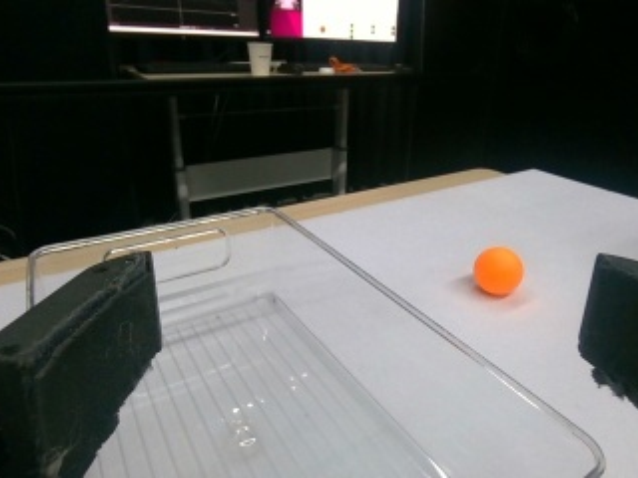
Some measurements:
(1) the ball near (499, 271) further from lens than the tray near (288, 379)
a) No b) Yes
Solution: b)
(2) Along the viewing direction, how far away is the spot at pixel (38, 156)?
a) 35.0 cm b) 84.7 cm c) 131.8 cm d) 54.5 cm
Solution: c)
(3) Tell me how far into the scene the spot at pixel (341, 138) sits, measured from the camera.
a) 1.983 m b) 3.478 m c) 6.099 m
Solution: a)
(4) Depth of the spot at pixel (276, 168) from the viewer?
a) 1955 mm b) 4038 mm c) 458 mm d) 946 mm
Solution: a)
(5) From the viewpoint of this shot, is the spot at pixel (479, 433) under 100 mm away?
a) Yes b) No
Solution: b)
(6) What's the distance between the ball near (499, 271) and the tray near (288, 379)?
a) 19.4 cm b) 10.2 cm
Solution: a)
